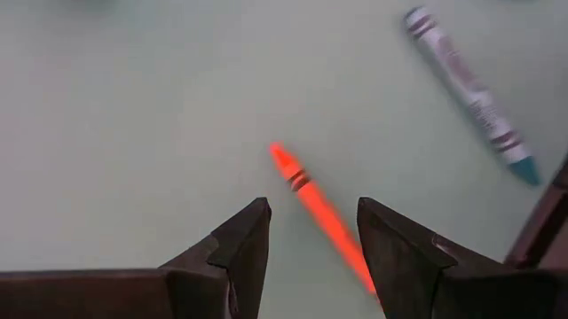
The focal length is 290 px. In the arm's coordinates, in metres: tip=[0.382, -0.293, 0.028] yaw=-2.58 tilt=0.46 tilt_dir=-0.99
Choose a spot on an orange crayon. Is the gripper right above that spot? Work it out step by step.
Orange crayon: pixel (321, 213)
Spot straight below the gripper: (310, 209)
Offset right in the image: about 0.006 m
Offset up in the image: about -0.002 m
Image right, in the arm's axes = (cos(yaw), sin(yaw)) = (cos(-2.58), sin(-2.58)) = (-0.846, -0.533)
Image up, in the arm's axes = (-sin(yaw), cos(yaw)) = (0.533, -0.846)
Move = offset right * image right + offset up * image up = 0.006 * (-0.846, -0.533) + (-0.002) * (0.533, -0.846) = (-0.006, -0.002) m
Target = tip + move = (0.382, -0.293) + (-0.006, -0.002) = (0.376, -0.295) m
Length of the move = sqrt((-0.006)^2 + (-0.002)^2) = 0.006 m
Lined up (within 0.02 m)? 0.006 < 0.02, so yes
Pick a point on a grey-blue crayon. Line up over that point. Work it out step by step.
Grey-blue crayon: pixel (469, 93)
Spot straight below the gripper: (310, 209)
Offset right in the image: about 0.069 m
Offset up in the image: about 0.050 m
Image right, in the arm's axes = (cos(yaw), sin(yaw)) = (cos(-2.58), sin(-2.58)) = (-0.846, -0.533)
Image up, in the arm's axes = (-sin(yaw), cos(yaw)) = (0.533, -0.846)
Move = offset right * image right + offset up * image up = 0.069 * (-0.846, -0.533) + 0.050 * (0.533, -0.846) = (-0.032, -0.079) m
Target = tip + move = (0.382, -0.293) + (-0.032, -0.079) = (0.350, -0.372) m
Length of the move = sqrt((-0.032)^2 + (-0.079)^2) = 0.085 m
Lined up to begin with (within 0.02 m)? 0.085 >= 0.02, so no
